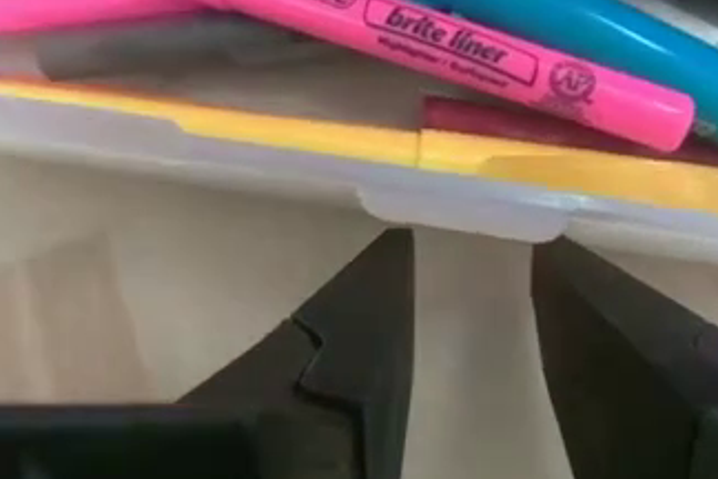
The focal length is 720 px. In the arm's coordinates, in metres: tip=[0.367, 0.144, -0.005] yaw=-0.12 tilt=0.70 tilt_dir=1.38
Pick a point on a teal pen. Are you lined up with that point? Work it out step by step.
Teal pen: pixel (670, 63)
Spot straight below the gripper: (464, 272)
Gap right in the image ≈ 0.026 m
Gap up in the image ≈ 0.024 m
Image right, in the arm's axes = (cos(yaw), sin(yaw)) = (cos(-0.12), sin(-0.12)) = (0.993, -0.120)
Image up, in the arm's axes = (-sin(yaw), cos(yaw)) = (0.120, 0.993)
Move = gap right × image right + gap up × image up = 0.026 × (0.993, -0.120) + 0.024 × (0.120, 0.993) = (0.029, 0.021) m
Target = tip + move = (0.367, 0.144) + (0.029, 0.021) = (0.396, 0.165) m
Distance to move = √(0.029² + 0.021²) = 0.036 m
Lined up (within 0.02 m)? 0.036 ≥ 0.02, so no
